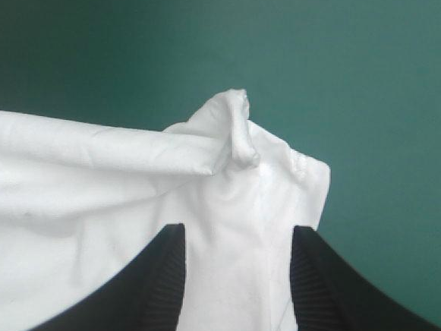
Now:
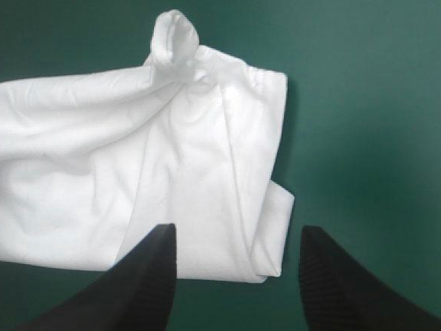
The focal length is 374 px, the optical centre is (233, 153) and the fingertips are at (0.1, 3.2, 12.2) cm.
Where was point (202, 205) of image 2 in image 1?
[229, 291]
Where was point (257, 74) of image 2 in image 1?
[300, 159]
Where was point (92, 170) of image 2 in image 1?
[77, 233]
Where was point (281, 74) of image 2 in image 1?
[325, 165]
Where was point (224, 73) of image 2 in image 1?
[267, 153]
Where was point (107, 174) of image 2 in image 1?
[99, 241]
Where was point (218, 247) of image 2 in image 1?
out of view
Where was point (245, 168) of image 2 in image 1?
[277, 255]
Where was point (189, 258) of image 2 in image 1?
out of view
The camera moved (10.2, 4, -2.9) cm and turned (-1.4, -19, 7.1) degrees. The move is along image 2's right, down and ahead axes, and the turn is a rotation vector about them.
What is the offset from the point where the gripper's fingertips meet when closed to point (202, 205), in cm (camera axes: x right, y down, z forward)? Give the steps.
Match in image 1: (229, 291)
Lens distortion: small
Corrected for the turn = (229, 291) rotated by (1.4, 19, -7.1) degrees = (374, 280)
Parallax in x = 374 - 202 = 172 px
Pixels from centre = 374 - 233 = 141 px
Depth = (focal length * move right - pixels from centre * move ahead) / parallax = (374 * 10.2 - 141 * (-2.9)) / 172 = (3814.8 - (-408.9)) / 172 = 4223.7 / 172 = 24.6 cm
Right of the camera = (x - centre x) * depth / focal length = (202 - 233) * 24.6 / 374 = -2.0 cm
Down from the camera = (y - centre y) * depth / focal length = (205 - 153) * 24.6 / 374 = 3.4 cm
From the fingertips = (right, down, depth) - fingertips = (-2.0, 3.4, 24.6) - (0.1, 3.2, 12.2) = (-2.1, 0.2, 12.4) cm
Between the fingers? no
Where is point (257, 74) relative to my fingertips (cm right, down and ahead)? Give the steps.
Match in image 1: (300, 159)
Lens distortion: small
Corrected for the turn = (300, 159) rotated by (1.4, 19, -7.1) degrees = (441, 132)
Parallax in x = 441 - 257 = 184 px
Pixels from centre = 441 - 233 = 208 px
Depth = (focal length * move right - pixels from centre * move ahead) / parallax = (374 * 10.2 - 208 * (-2.9)) / 184 = (3814.8 - (-603.2)) / 184 = 4418 / 184 = 24.0 cm
Right of the camera = (x - centre x) * depth / focal length = (257 - 233) * 24.0 / 374 = 1.5 cm
Down from the camera = (y - centre y) * depth / focal length = (74 - 153) * 24.0 / 374 = -5.1 cm
From the fingertips = (right, down, depth) - fingertips = (1.5, -5.1, 24.0) - (0.1, 3.2, 12.2) = (1.4, -8.3, 11.8) cm
Between the fingers? no
